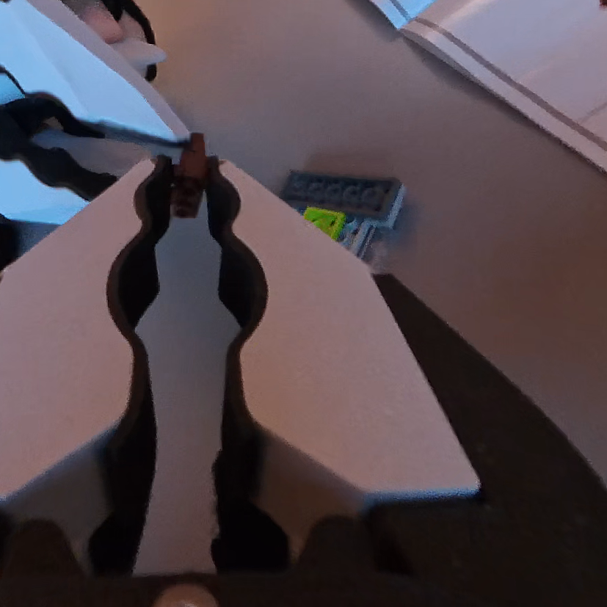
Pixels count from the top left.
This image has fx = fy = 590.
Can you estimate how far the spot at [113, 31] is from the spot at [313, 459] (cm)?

18.3 centimeters

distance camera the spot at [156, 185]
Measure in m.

0.115 meters

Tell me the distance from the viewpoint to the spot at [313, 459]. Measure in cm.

7.2 centimeters

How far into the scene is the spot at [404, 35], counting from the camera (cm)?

26.2 centimeters

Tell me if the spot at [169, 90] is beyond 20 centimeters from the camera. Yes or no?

yes

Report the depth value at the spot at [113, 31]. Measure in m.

0.194 meters

